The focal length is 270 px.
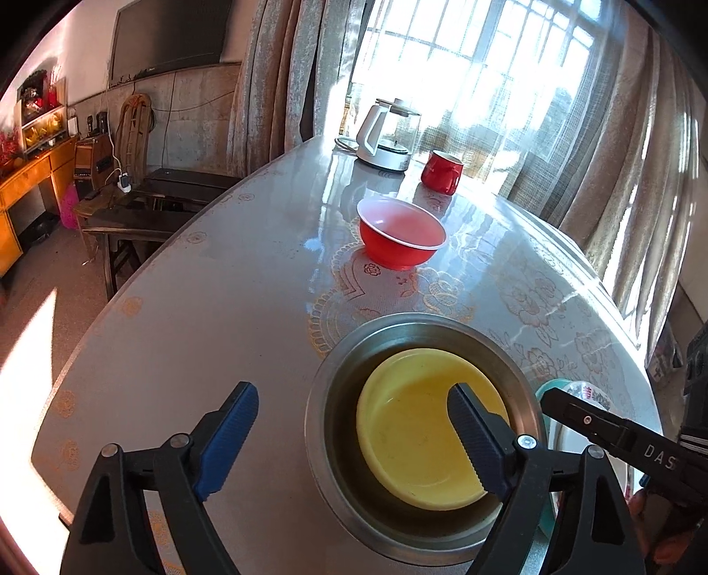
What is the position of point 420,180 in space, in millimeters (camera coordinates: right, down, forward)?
(166, -311, 597)

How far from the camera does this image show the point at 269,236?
31.5cm

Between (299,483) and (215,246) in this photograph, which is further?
(215,246)

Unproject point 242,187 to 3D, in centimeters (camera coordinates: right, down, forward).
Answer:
(-18.2, -19.9, 39.2)

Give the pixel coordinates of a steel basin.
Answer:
(330, 389)

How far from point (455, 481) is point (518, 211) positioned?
0.827 metres

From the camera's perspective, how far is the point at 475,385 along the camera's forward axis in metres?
0.189

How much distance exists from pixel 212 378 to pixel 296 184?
367 millimetres

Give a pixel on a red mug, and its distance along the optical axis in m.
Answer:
(441, 171), 0.524 m

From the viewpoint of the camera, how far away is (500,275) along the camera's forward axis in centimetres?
38.8

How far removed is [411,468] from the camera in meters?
0.167

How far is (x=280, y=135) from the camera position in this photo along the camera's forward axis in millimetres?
923

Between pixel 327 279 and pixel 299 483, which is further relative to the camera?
pixel 327 279

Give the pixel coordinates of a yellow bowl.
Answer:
(421, 425)

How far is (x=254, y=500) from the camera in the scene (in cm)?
13.6

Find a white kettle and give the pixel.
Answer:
[390,137]

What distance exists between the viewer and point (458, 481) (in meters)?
0.153

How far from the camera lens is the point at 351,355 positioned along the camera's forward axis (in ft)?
0.553

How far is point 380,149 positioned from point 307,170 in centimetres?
18.3

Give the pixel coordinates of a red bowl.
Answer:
[401,239]

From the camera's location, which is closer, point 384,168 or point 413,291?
point 413,291

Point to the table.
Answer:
[199, 310]

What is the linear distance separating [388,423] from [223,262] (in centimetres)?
22.9
